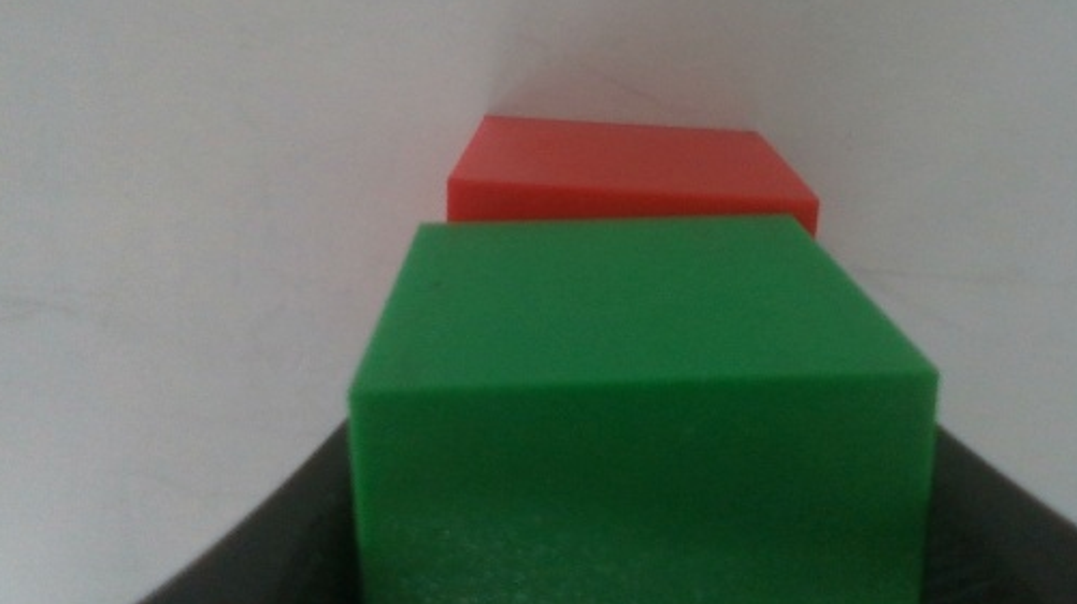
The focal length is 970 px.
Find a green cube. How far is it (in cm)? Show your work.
Location: (643, 392)
Opposite edges: (351, 413), (934, 413)
Size in the image = 934 − 351 = 583 px
Actual size ≈ 5.1 cm
Distance from the camera = focal length × actual size / size in the image = 970 × 5.1 / 583 = 8.5 cm
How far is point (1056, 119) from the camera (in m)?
0.177
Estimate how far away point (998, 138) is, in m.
0.178
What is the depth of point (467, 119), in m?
0.171
